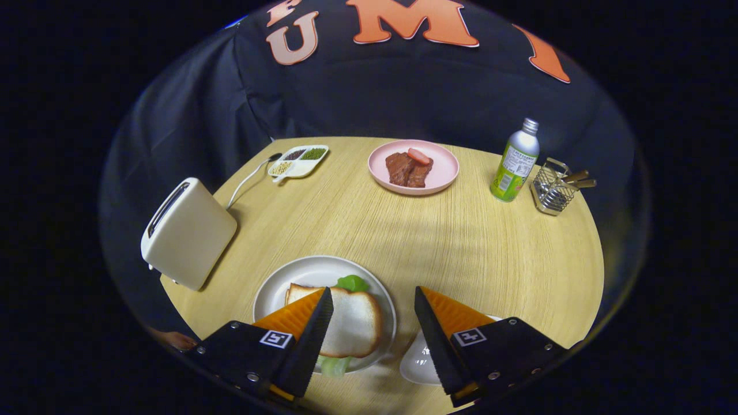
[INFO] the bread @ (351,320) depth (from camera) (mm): 170
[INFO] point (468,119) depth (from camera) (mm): 436
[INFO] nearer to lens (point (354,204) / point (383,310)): point (383,310)
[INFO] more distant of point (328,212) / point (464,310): point (328,212)
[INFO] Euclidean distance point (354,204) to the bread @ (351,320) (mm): 239
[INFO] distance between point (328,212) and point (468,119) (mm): 488
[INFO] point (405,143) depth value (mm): 452
